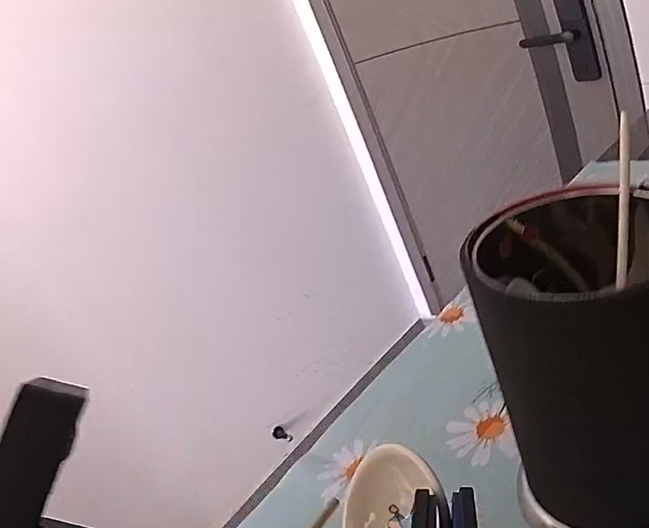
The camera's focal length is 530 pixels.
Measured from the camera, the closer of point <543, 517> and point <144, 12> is point <543, 517>.
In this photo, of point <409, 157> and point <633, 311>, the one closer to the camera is point <633, 311>.
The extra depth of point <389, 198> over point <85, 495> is 0.54 m.
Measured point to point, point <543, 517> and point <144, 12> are 1.50 m apart.
